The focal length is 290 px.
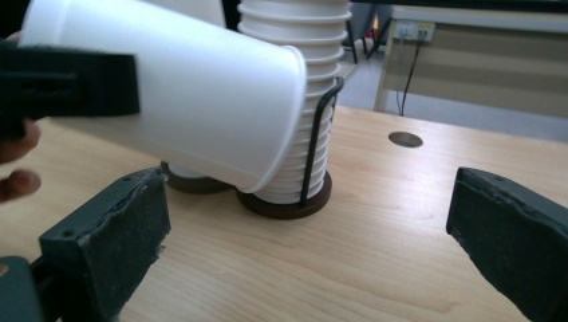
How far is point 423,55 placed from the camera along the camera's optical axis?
142.6 cm

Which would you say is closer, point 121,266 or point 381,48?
point 121,266

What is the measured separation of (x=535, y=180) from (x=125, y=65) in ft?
1.469

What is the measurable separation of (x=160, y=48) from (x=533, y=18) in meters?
1.604

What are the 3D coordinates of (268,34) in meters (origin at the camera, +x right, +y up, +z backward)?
(-0.010, 0.090, -0.207)

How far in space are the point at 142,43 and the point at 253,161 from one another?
0.070 metres

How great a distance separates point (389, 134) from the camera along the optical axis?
1.472 feet

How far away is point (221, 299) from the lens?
218 millimetres

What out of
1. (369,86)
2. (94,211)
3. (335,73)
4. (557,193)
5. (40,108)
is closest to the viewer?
(94,211)

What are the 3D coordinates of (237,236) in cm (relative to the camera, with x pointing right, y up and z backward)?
(-4.2, -7.1, -27.0)

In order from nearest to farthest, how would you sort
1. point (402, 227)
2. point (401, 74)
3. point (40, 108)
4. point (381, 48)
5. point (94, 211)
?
point (94, 211), point (40, 108), point (402, 227), point (401, 74), point (381, 48)

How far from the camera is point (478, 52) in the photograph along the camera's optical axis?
133.9 centimetres

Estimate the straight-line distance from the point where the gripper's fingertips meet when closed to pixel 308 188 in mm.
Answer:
182

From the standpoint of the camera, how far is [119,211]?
0.066 metres

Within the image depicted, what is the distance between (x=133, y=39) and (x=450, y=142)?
0.442 meters

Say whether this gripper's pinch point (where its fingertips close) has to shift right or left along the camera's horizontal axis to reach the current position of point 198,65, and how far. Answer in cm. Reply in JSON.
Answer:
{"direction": "left", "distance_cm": 4.5}

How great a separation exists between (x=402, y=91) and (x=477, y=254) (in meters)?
1.626

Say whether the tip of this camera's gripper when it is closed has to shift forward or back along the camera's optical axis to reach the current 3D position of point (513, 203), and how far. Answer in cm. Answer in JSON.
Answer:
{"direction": "back", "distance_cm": 4.4}

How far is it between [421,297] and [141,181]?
228mm

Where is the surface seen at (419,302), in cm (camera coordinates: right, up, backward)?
(10.4, -10.7, -21.9)

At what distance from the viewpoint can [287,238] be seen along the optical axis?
271 millimetres

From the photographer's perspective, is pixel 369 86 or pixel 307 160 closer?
pixel 307 160

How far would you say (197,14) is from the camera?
0.244 meters

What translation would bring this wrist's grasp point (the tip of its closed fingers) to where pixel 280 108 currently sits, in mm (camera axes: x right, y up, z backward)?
(-10, 32, -27)

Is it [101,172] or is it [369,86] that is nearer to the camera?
[101,172]

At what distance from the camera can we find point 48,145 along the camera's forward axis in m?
0.405

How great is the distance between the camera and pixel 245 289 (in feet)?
0.739
